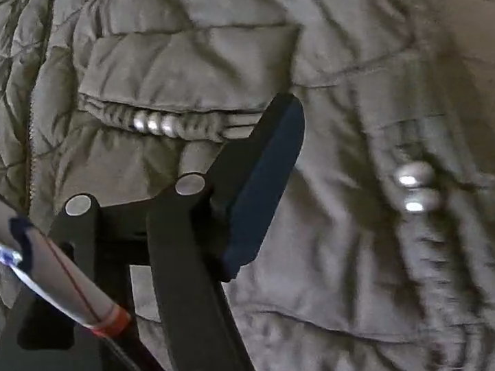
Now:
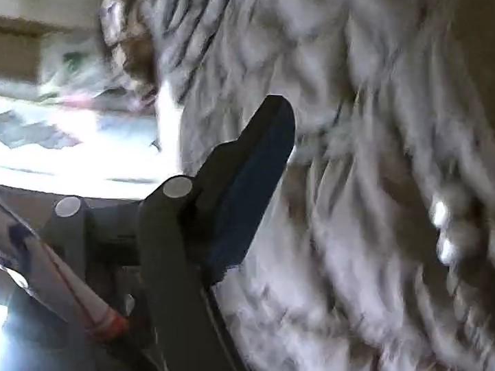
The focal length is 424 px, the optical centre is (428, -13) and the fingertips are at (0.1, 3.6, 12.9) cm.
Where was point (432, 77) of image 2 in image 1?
[409, 88]
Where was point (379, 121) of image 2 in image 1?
[335, 112]
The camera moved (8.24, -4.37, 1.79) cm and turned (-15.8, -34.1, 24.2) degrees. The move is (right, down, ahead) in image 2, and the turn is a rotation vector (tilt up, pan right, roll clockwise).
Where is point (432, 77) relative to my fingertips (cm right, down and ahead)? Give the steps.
Match in image 1: (409, 88)
Lens distortion: small
With the camera's turn undone = (409, 88) rotated by (15.8, 34.1, -24.2) degrees = (705, -85)
Parallax in x = 705 − 432 = 273 px
Pixels from centre = 705 − 428 = 277 px
Depth = (focal length × move right − pixels from centre × move ahead) ÷ parallax = (424 × 8.24 − 277 × 1.79) ÷ 273 = (3493.76 − 495.83) ÷ 273 = 2997.93 ÷ 273 = 11.0 cm
Right of the camera = (x − centre x) × depth ÷ focal length = (432 − 428) × 11.0 ÷ 424 = 0.1 cm
Down from the camera = (y − centre y) × depth ÷ focal length = (77 − (-13)) × 11.0 ÷ 424 = 2.3 cm
From the fingertips = (right, down, depth) − fingertips = (0.1, 2.3, 11.0) − (0.1, 3.6, 12.9) = (0.0, -1.3, -1.9) cm
Between the fingers? maybe
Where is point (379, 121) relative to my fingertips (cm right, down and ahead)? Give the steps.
Match in image 1: (335, 112)
Lens distortion: small
With the camera's turn undone = (335, 112) rotated by (15.8, 34.1, -24.2) degrees = (627, -32)
Parallax in x = 627 − 379 = 248 px
Pixels from centre = 627 − 428 = 199 px
Depth = (focal length × move right − pixels from centre × move ahead) ÷ parallax = (424 × 8.24 − 199 × 1.79) ÷ 248 = (3493.76 − 356.21) ÷ 248 = 3137.55 ÷ 248 = 12.7 cm
Right of the camera = (x − centre x) × depth ÷ focal length = (379 − 428) × 12.7 ÷ 424 = -1.5 cm
Down from the camera = (y − centre y) × depth ÷ focal length = (121 − (-13)) × 12.7 ÷ 424 = 4.0 cm
From the fingertips = (right, down, depth) − fingertips = (-1.5, 4.0, 12.7) − (0.1, 3.6, 12.9) = (-1.6, 0.4, -0.2) cm
Between the fingers? yes
